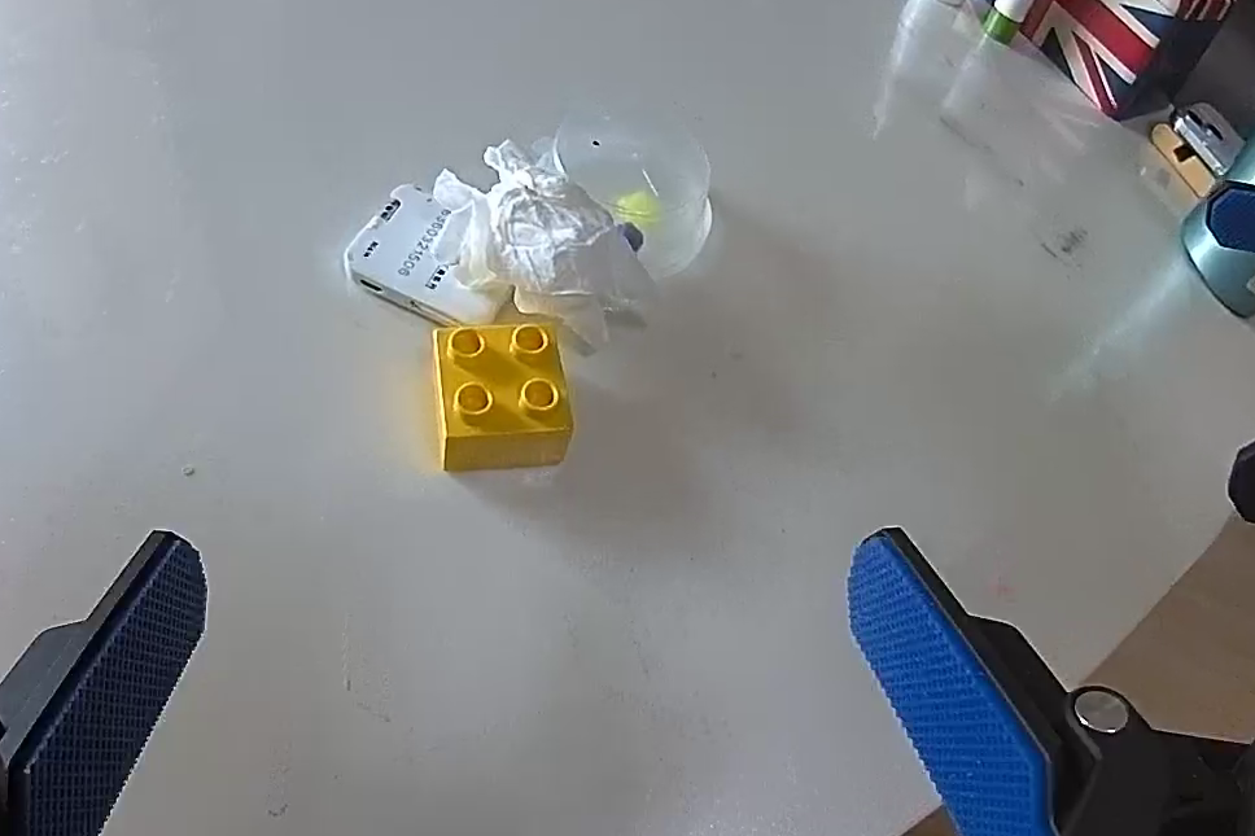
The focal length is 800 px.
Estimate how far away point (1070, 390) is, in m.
0.241
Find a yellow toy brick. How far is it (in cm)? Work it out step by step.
Location: (501, 373)
Opposite edges: (499, 324), (508, 467)
Apparent size = sqrt((508 - 499)**2 + (467 - 324)**2) = 143 px
Actual size ~ 3.6 cm
Distance = focal length * actual size / apparent size = 800 * 3.6 / 143 = 20.1 cm
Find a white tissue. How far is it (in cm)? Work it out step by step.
Location: (529, 233)
Opposite edges: (487, 287), (591, 198)
Apparent size = sqrt((591 - 487)**2 + (287 - 198)**2) = 137 px
Actual size ~ 3.7 cm
Distance = focal length * actual size / apparent size = 800 * 3.7 / 137 = 21.6 cm
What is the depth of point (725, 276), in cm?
24.9
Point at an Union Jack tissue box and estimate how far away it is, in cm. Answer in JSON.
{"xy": [1119, 17], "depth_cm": 32.8}
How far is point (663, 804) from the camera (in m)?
0.157
